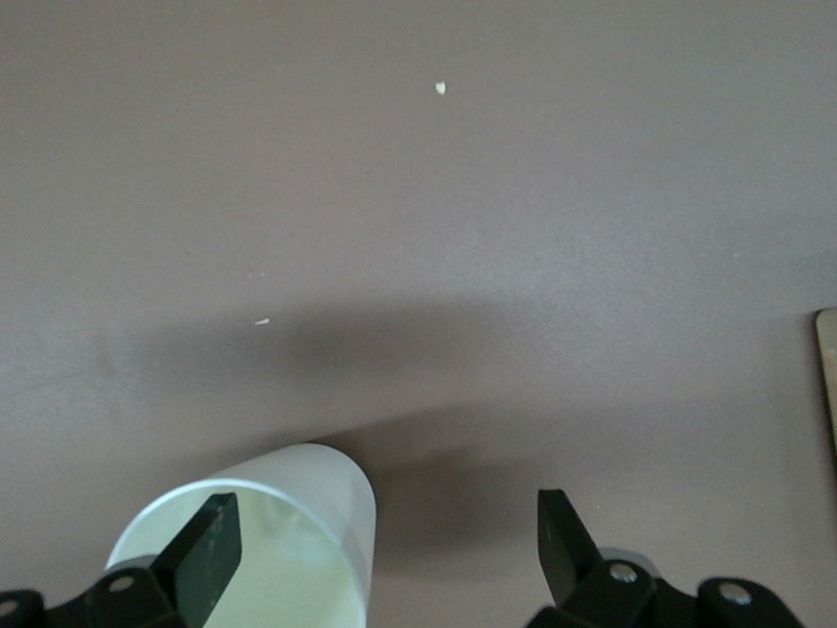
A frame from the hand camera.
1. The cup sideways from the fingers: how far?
0.9 in left
